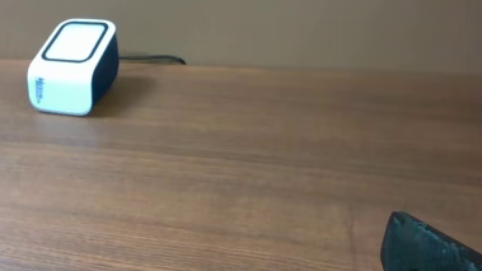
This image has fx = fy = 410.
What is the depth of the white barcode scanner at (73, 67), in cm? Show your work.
Actual span ≈ 11.1 cm
Endpoints: (29, 67), (117, 67)
Span in pixels = 117 - 29 = 88 px
Distance from the camera = focal length × actual span / span in pixels = 410 × 11.1 / 88 = 51.7 cm
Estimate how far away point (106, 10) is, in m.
0.631
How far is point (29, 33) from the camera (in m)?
0.672
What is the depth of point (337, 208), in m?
0.352
